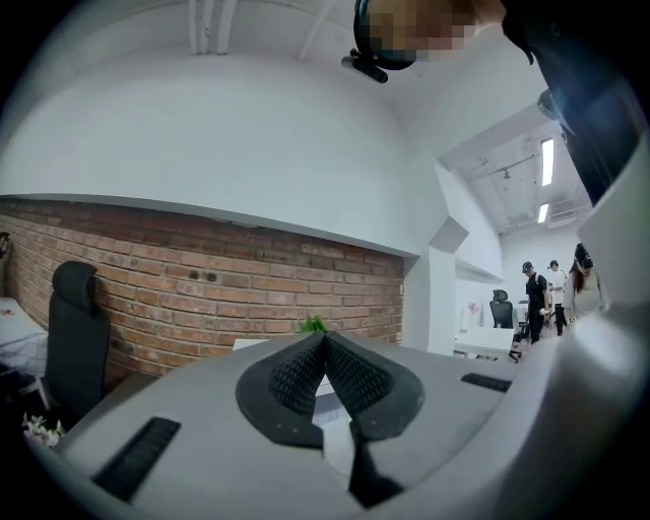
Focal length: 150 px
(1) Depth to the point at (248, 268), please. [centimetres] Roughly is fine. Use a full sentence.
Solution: In camera coordinates, the point at (248, 268) has a depth of 56 cm.
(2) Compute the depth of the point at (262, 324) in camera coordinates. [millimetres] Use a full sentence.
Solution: In camera coordinates, the point at (262, 324) has a depth of 544 mm.
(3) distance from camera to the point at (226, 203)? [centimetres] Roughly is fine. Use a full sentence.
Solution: The z-distance from the camera to the point at (226, 203) is 44 cm.
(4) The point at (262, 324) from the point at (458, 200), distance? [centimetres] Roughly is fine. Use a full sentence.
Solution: A string stretched from the point at (262, 324) to the point at (458, 200) would measure 141 cm.
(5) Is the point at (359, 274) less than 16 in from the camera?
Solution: No
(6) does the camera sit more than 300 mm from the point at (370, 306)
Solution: Yes
